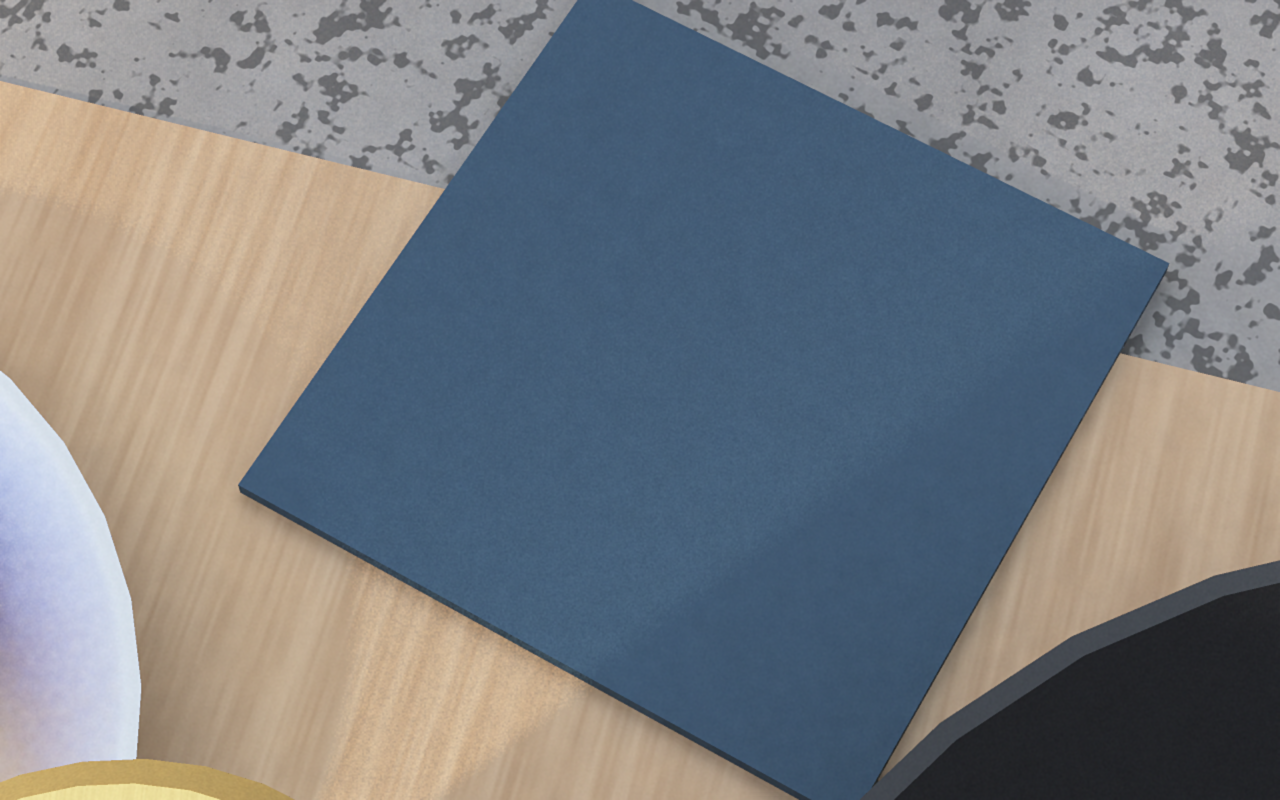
Estimate depth: the point at (710, 475). [m] Tell me briefly.
Answer:
Measured from the camera, the point at (710, 475) is 0.431m away.
Give me the direct distance from the point at (1199, 622) to the point at (1019, 492). [m] Tell me briefly.
Answer:
The distance of the point at (1199, 622) from the point at (1019, 492) is about 0.056m.
The point at (1199, 622) — depth? [m] Tell me briefly.
Answer:
The point at (1199, 622) appears at a camera distance of 0.378m.
What distance separates the point at (1019, 492) from the camera? [m] Tell me briefly.
Answer:
The camera sees the point at (1019, 492) at a depth of 0.430m.
If I'm looking through this camera, how far away is the point at (958, 538)? [m] Tell me briefly.
Answer:
Relative to the camera, the point at (958, 538) sits at a depth of 0.427m.
how far is the point at (958, 538) from the point at (515, 93) in real life
[m] Tell me briefly.
Answer:
The 3D distance between the point at (515, 93) and the point at (958, 538) comes to 0.101m.
